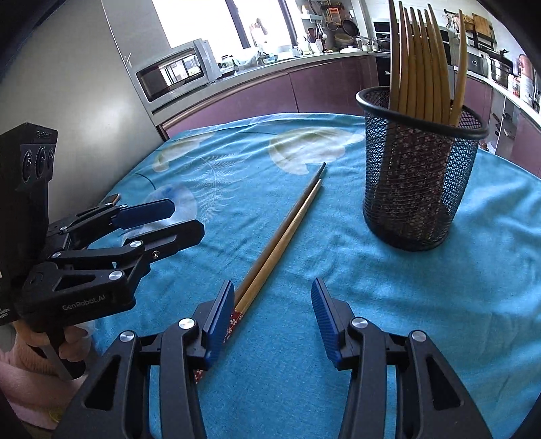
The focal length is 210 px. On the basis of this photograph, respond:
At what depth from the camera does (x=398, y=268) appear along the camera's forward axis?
4.86 inches

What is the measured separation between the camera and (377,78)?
145.3 cm

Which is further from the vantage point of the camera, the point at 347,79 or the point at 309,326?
the point at 347,79

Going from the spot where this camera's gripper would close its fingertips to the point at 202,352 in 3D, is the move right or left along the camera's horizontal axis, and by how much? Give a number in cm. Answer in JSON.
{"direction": "left", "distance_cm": 2.5}

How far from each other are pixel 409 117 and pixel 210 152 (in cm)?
32.0

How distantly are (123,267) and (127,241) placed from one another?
20 millimetres

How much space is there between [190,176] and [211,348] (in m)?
0.28

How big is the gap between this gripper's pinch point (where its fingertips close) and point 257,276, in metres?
0.02

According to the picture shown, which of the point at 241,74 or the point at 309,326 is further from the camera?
the point at 241,74

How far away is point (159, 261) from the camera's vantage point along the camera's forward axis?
190 millimetres

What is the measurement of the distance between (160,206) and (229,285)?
0.356ft

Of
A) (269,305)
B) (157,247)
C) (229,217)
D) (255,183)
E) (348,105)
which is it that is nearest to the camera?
(157,247)

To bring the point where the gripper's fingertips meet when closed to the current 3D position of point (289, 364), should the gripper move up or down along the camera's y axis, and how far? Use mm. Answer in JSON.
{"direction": "down", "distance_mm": 41}

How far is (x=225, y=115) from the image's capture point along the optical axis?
729 millimetres

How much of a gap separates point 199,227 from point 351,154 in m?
0.19

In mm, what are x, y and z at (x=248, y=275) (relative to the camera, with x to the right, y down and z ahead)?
(-17, 30, 151)

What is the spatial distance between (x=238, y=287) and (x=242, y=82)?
0.89 metres

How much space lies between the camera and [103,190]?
1.361 ft

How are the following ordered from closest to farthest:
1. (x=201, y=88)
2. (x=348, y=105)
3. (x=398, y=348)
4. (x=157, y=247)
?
1. (x=398, y=348)
2. (x=157, y=247)
3. (x=201, y=88)
4. (x=348, y=105)

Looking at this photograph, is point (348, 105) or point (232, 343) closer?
point (232, 343)

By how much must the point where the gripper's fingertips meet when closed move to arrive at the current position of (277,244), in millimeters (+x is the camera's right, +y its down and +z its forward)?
(3, -29, 32)

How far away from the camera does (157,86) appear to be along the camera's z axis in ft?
2.02

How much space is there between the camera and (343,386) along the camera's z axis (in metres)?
0.09

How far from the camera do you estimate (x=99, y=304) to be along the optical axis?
0.07 meters

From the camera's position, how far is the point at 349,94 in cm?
137.1

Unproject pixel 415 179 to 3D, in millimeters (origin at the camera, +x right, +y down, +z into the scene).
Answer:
(80, -30, 93)

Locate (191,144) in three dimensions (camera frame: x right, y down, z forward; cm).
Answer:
(-17.5, -19.6, 39.7)
